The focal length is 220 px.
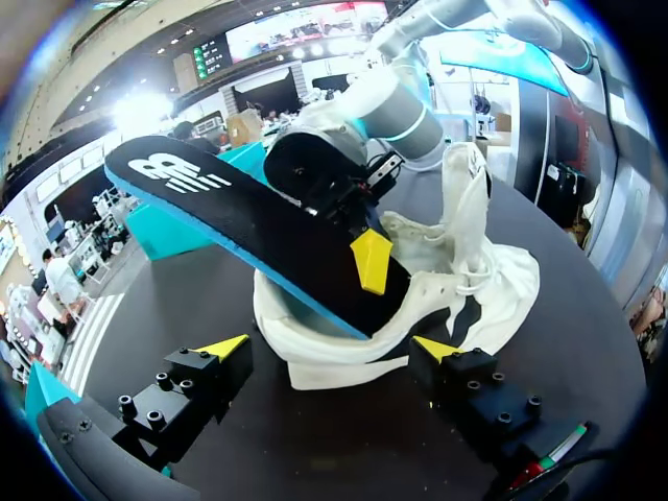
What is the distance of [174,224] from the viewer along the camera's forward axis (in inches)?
14.93

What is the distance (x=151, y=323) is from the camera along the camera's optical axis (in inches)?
10.61

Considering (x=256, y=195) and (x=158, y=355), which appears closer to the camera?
(x=256, y=195)

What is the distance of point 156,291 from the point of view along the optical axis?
33.5 cm

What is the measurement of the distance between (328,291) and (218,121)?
18.662 feet

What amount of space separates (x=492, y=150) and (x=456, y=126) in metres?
2.411

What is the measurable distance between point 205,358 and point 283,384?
5.73 inches

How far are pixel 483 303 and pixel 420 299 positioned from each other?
0.066 meters

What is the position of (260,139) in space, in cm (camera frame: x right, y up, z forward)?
(-69.2, 113.4, 185.3)

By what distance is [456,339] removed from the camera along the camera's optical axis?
0.140 m

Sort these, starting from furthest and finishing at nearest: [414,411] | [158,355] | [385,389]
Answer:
[158,355], [385,389], [414,411]

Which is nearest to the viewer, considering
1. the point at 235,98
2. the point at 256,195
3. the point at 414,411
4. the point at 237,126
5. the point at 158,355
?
the point at 256,195

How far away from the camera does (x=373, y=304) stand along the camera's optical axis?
5.48 inches

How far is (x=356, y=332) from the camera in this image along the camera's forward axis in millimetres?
125

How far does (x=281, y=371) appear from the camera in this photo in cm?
19.6

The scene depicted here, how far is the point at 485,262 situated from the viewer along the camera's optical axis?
130 millimetres

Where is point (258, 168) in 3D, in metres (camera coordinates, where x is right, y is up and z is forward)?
(-0.202, 0.241, 0.551)

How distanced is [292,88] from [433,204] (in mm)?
6568

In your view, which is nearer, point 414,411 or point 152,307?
point 414,411

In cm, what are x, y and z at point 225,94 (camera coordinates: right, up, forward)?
(-312.1, 477.3, 466.1)

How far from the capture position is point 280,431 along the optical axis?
5.75 inches

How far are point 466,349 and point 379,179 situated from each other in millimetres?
163

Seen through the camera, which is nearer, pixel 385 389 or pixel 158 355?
pixel 385 389
